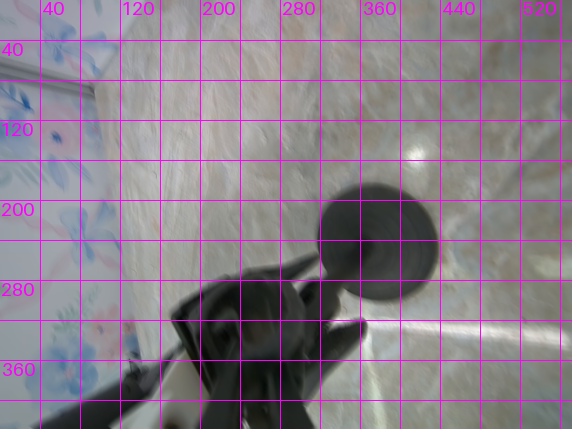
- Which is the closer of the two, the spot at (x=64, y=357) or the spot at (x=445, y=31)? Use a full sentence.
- Looking at the spot at (x=64, y=357) and the spot at (x=445, y=31), what sits nearer the lens is the spot at (x=445, y=31).
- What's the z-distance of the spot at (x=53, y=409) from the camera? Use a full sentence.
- The camera is separated from the spot at (x=53, y=409) by 0.490 m.
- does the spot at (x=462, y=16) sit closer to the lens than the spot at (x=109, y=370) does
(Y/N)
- Y.
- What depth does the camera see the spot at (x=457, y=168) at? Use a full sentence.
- From the lens, the spot at (x=457, y=168) is about 0.230 m away.
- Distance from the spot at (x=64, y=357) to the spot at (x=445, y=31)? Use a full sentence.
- A straight line from the spot at (x=445, y=31) to the spot at (x=64, y=357) would be 0.870 m long.
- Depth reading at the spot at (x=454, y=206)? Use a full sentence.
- The spot at (x=454, y=206) is at a depth of 0.233 m.
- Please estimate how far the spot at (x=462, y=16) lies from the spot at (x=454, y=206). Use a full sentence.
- Between the spot at (x=462, y=16) and the spot at (x=454, y=206), the distance is 0.147 m.
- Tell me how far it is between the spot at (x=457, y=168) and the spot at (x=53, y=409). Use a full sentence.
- Measured point to point, the spot at (x=457, y=168) and the spot at (x=53, y=409) are 0.860 m apart.
